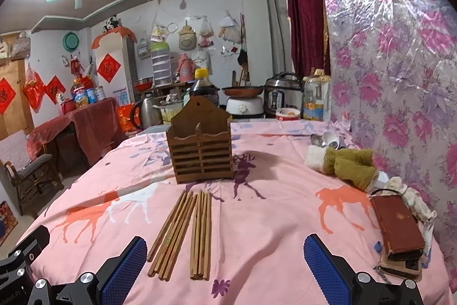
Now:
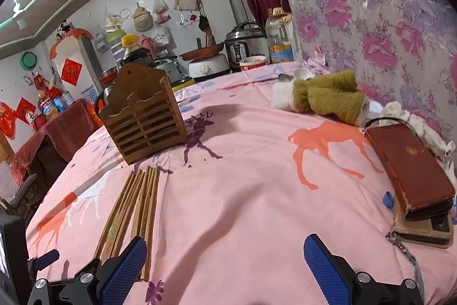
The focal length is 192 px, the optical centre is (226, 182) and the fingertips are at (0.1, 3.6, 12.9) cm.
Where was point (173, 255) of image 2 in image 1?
[232, 262]
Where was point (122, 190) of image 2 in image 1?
[176, 204]
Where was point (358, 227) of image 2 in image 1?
[356, 260]
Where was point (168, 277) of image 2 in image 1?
[233, 277]
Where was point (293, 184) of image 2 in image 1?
[316, 228]
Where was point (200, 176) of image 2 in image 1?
[249, 210]
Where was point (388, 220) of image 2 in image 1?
[376, 259]
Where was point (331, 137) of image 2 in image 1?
[346, 198]
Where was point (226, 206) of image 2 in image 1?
[274, 235]
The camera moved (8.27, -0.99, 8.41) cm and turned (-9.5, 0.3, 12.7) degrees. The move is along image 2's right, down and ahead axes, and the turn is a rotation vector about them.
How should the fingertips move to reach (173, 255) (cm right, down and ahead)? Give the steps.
Same point in image 1: (232, 262)
Lens distortion: too large to triangulate
Depth ≈ 18.8 cm
Right of the camera ≈ -5.6 cm
Down from the camera ≈ 7.7 cm
From the fingertips = (right, down, depth) − fingertips = (-5.6, 7.7, 18.8) − (0.1, 3.6, 12.9) = (-5.7, 4.1, 5.9) cm
Between the fingers? no
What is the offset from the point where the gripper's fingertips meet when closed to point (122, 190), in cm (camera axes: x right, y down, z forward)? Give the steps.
Same point in image 1: (176, 204)
Lens distortion: too large to triangulate
Depth ≈ 30.3 cm
Right of the camera ≈ -18.2 cm
Down from the camera ≈ 1.3 cm
From the fingertips = (right, down, depth) − fingertips = (-18.2, 1.3, 30.3) − (0.1, 3.6, 12.9) = (-18.3, -2.3, 17.4) cm
Between the fingers? no
